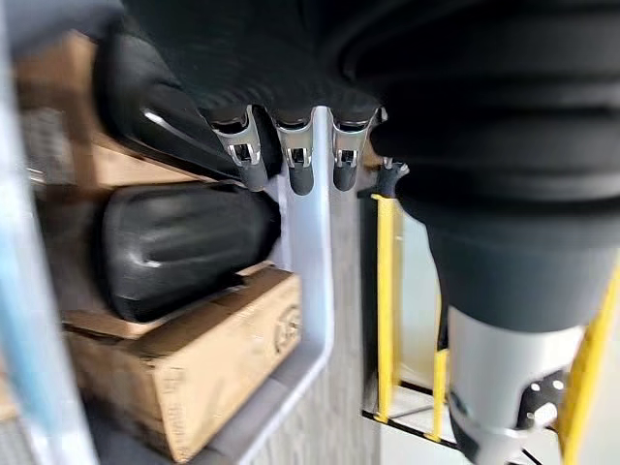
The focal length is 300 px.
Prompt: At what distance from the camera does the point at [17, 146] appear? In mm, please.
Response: 182 millimeters

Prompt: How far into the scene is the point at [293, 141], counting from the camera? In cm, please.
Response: 14.1 centimeters

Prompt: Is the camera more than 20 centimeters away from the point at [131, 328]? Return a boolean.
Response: true

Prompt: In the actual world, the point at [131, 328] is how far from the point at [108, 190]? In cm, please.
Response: 15.8 centimeters

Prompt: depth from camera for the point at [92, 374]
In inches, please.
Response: 15.8 inches

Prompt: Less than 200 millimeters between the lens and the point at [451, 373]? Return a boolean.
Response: true

